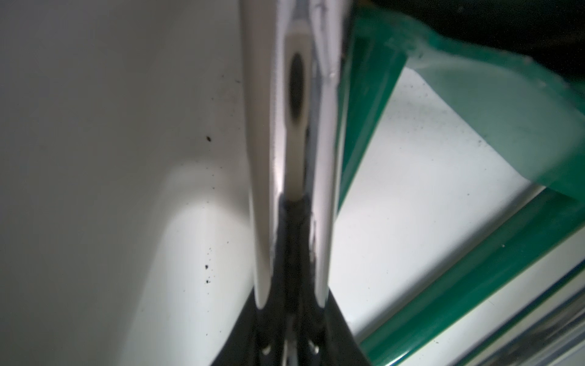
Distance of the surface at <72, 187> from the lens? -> Seen from the camera, the surface at <72, 187> lies at a depth of 9.2 cm.
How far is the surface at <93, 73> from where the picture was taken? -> The distance from the camera to the surface at <93, 73> is 7.6 cm.
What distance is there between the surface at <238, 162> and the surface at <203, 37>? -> From the surface at <238, 162> to the surface at <203, 37> it is 4.7 cm.
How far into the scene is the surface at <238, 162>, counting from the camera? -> Along the camera's viewing axis, the surface at <238, 162> is 9.6 cm out.
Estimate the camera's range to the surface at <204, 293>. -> Measured from the camera, the surface at <204, 293> is 12.6 cm away.
